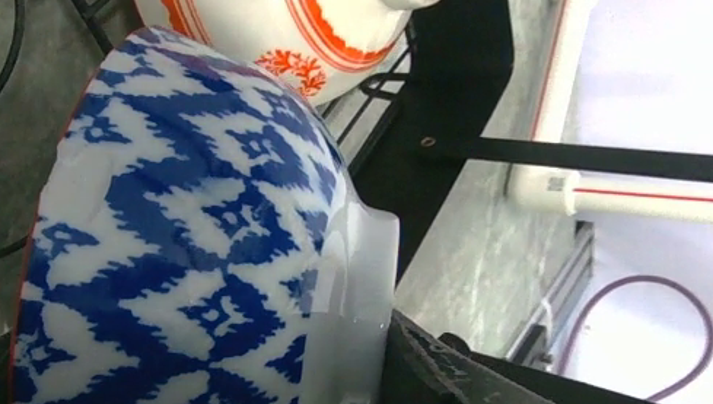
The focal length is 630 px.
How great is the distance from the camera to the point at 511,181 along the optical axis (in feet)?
1.684

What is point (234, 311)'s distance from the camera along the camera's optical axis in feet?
0.278

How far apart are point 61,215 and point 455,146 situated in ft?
0.661

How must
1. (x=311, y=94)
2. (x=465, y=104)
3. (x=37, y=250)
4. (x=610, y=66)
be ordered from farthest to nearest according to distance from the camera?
(x=610, y=66)
(x=465, y=104)
(x=311, y=94)
(x=37, y=250)

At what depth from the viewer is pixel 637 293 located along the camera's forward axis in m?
0.775

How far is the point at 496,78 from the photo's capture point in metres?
0.295

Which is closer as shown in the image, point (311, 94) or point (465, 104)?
point (311, 94)

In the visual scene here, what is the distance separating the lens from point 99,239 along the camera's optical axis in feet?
0.254

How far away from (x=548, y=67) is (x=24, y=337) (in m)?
0.508

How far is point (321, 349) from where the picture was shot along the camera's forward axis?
0.100m

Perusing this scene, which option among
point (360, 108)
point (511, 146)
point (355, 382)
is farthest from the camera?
point (360, 108)

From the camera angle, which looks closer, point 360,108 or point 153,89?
point 153,89

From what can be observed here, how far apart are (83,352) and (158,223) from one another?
0.019 meters

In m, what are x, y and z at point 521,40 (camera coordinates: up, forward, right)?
(0.122, 0.507, 0.121)

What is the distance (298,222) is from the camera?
0.311 feet

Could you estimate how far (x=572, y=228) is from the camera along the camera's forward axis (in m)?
0.718

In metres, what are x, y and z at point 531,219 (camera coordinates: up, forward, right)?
(-0.016, 0.586, 0.151)

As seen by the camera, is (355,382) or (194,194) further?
(355,382)

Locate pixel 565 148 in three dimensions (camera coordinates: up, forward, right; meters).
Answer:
(0.019, 0.242, 0.073)

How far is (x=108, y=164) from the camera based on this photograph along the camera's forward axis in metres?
0.082

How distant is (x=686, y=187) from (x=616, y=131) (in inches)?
10.79

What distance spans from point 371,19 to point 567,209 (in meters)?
0.350
